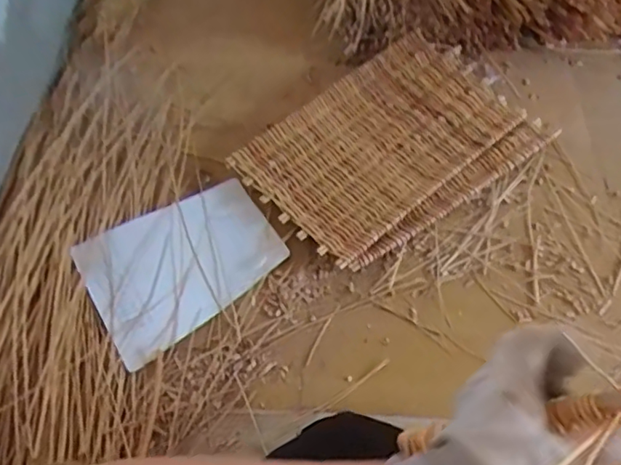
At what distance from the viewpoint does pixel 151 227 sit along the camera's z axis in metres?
1.088

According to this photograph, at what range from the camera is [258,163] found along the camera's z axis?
3.653ft

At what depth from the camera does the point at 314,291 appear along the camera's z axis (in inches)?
40.65

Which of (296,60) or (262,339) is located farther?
(296,60)

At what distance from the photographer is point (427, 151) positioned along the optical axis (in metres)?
1.152

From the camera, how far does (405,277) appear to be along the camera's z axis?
1036 mm

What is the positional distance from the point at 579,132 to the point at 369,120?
45.1 cm

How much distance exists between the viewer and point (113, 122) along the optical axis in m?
1.237

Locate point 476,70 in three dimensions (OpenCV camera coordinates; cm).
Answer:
(36.9, -36.1, 125.9)

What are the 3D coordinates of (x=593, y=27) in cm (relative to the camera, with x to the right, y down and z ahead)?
(62.9, -45.6, 125.7)

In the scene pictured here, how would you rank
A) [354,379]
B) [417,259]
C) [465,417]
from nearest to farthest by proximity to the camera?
[465,417] < [354,379] < [417,259]

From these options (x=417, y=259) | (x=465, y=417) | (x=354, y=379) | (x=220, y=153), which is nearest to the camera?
(x=465, y=417)

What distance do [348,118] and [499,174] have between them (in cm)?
32.6

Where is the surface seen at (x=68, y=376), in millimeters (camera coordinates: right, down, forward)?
(-381, 227, 892)

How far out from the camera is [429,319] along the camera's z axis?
997mm

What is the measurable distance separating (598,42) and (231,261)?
0.969 m

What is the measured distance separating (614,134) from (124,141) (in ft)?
3.450

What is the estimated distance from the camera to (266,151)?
113.5 centimetres

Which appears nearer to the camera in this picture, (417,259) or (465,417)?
(465,417)

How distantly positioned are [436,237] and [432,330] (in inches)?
7.20

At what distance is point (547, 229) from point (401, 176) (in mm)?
295

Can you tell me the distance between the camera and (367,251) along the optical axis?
1.026 metres

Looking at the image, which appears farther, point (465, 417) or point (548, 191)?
point (548, 191)
